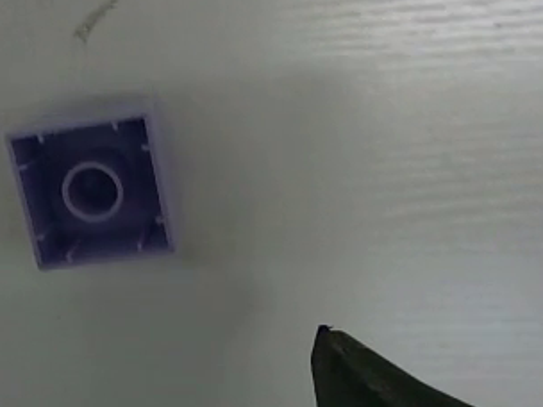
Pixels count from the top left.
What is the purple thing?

It looks like a square plastic toy building block with its hollow underside showing.

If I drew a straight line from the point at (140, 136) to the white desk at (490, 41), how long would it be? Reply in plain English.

Close to 8.0 cm.

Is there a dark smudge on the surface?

Yes, there is a dark smudge on the surface near the top left.

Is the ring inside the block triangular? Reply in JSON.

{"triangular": false, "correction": "The ring inside the block is round."}

